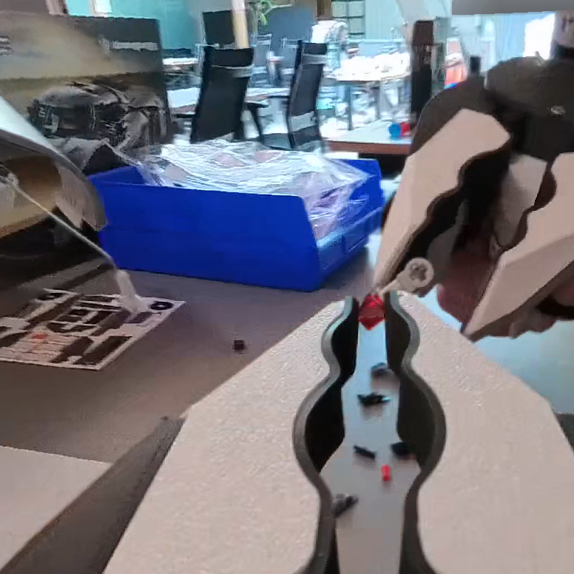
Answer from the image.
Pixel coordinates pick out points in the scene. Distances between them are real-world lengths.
the point at (367, 389) to the point at (135, 423) straight line: 16.5cm
Euclidean the sticker sheet at (60, 329)–the blue bin at (229, 222): 19.0cm
the sticker sheet at (60, 329) depth: 58.2cm
